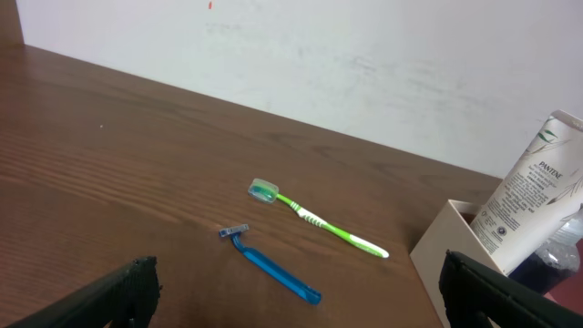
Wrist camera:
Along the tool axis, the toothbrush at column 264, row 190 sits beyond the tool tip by 25.2 centimetres.
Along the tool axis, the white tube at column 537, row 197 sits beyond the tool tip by 13.0 centimetres.
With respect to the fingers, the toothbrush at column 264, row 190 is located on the left.
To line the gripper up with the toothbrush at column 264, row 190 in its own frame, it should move 3.6 centimetres to the left and 12.3 centimetres down.
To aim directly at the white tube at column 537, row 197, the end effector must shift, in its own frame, down.
